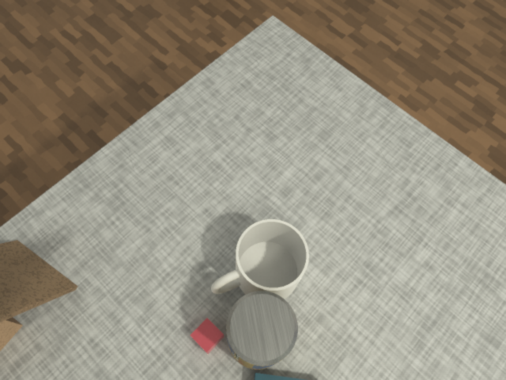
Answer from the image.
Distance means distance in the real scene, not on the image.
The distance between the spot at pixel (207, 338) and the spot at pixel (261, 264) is 4.7 inches.
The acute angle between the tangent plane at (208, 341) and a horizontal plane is 1 deg.
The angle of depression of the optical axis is 66 deg.
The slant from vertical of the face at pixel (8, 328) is 0 deg.
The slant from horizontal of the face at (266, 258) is 0 deg.
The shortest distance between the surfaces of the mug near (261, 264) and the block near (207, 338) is 1.2 inches.
